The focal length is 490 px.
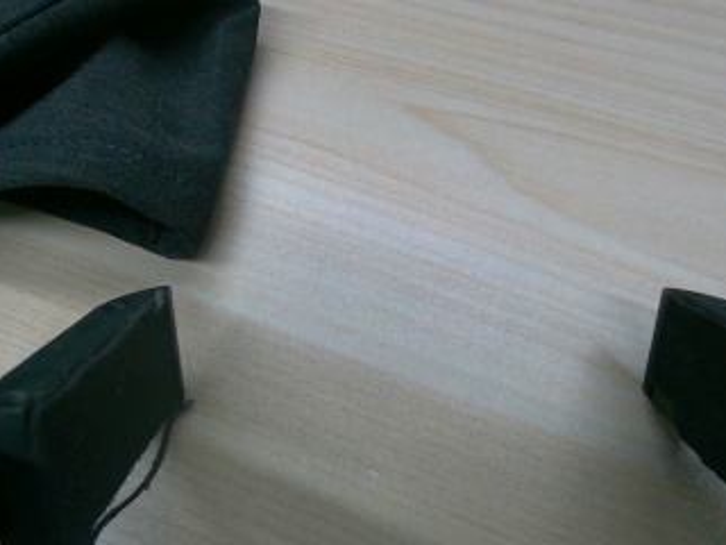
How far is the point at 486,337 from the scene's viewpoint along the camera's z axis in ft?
0.352

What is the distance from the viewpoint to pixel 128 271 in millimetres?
104

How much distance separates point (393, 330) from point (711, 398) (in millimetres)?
59

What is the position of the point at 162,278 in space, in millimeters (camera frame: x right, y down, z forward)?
(-42, 1, 103)

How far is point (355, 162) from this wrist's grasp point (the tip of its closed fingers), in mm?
41

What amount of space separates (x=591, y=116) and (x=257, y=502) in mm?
126

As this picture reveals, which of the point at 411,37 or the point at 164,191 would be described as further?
the point at 411,37

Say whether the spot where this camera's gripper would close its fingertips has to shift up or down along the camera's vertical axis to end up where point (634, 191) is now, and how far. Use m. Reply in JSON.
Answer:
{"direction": "up", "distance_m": 0.027}

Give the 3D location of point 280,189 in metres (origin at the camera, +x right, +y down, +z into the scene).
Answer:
(-0.021, -0.021, 0.126)

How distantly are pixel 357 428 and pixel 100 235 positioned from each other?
0.070 metres

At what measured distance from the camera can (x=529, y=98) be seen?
0.136 metres

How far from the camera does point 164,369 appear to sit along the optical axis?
80mm

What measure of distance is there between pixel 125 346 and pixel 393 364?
2.17 inches

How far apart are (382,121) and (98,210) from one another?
74 mm

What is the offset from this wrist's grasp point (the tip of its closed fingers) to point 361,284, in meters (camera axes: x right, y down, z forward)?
(-0.010, -0.004, 0.002)

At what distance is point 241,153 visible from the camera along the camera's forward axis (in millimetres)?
133

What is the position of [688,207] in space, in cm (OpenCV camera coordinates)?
(8.0, -1.6, 12.0)

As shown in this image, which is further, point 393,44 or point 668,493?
point 393,44

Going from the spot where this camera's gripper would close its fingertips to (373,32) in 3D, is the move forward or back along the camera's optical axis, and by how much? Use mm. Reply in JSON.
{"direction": "forward", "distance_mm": 39}

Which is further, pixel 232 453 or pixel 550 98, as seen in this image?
pixel 550 98

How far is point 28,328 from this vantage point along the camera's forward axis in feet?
0.358

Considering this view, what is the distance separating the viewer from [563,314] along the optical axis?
0.109 m

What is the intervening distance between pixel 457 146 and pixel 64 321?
10.1 centimetres

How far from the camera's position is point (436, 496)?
0.310 feet

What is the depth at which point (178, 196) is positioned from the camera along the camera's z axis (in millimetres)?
105
